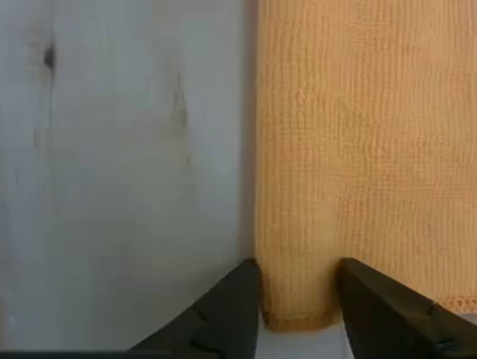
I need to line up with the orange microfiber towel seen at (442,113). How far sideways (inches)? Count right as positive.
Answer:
+1.9
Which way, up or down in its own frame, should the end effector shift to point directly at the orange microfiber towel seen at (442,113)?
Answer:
up
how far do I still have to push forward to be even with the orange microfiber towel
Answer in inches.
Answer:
1.0
